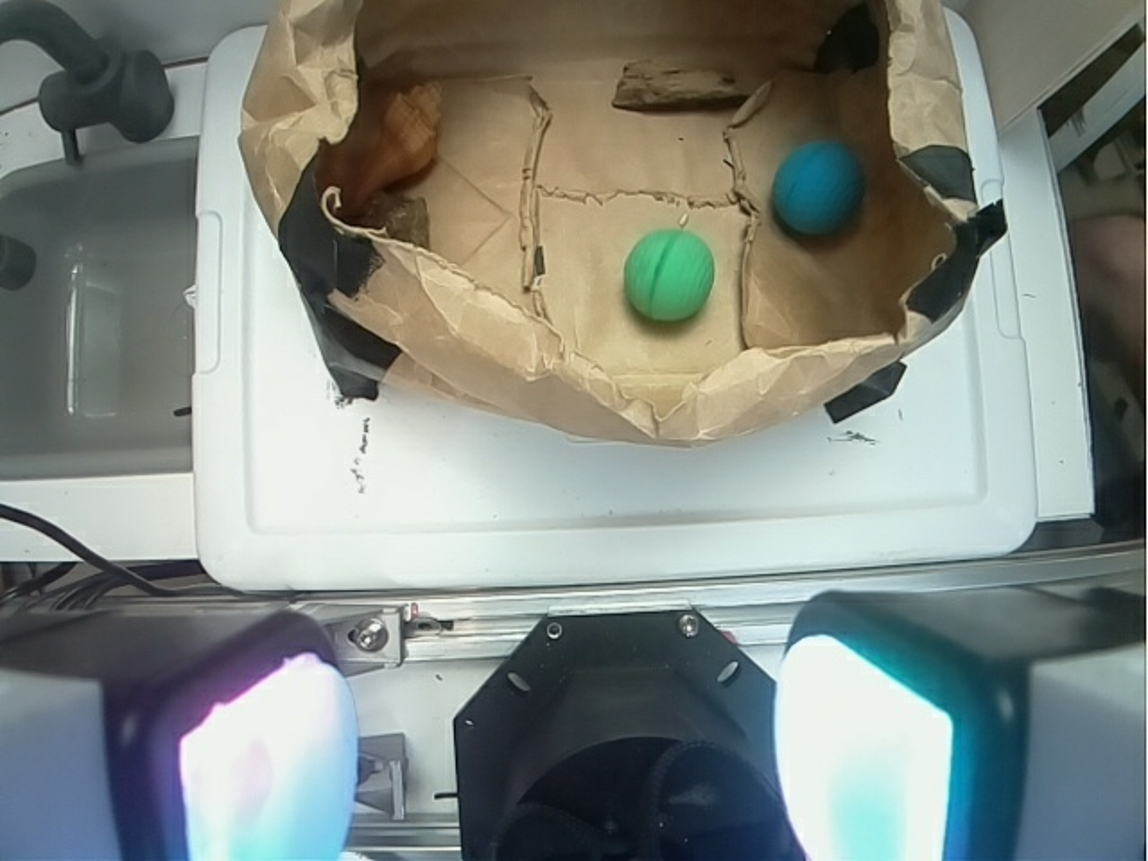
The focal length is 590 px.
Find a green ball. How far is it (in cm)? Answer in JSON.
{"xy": [671, 260], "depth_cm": 25.9}
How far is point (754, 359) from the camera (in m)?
0.161
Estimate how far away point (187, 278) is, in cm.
31.7
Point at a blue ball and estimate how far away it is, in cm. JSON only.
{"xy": [818, 183], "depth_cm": 25.4}
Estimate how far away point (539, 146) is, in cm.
29.3
